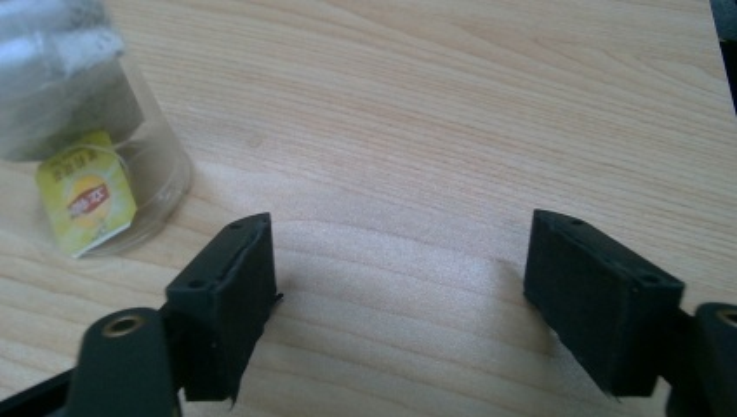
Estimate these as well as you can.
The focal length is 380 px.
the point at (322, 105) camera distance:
14.1 centimeters
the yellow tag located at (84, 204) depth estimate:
10.4 centimeters
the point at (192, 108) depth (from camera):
14.1 centimeters
